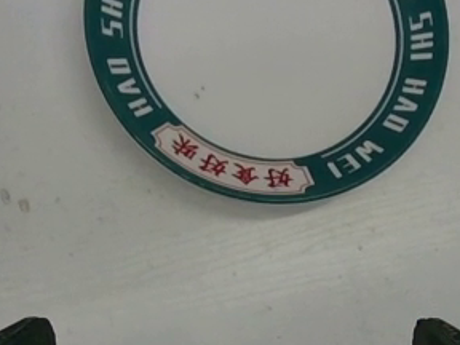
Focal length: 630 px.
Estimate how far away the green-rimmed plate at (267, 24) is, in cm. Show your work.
Physical span ≈ 19.8 cm
Edges: (87, 37), (448, 37)
Span in the image = 448 − 87 = 361 px
Distance = focal length × physical span ÷ span in the image = 630 × 19.8 ÷ 361 = 34.6 cm
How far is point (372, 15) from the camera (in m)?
0.38
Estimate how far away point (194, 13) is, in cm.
36.3
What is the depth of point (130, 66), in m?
0.33
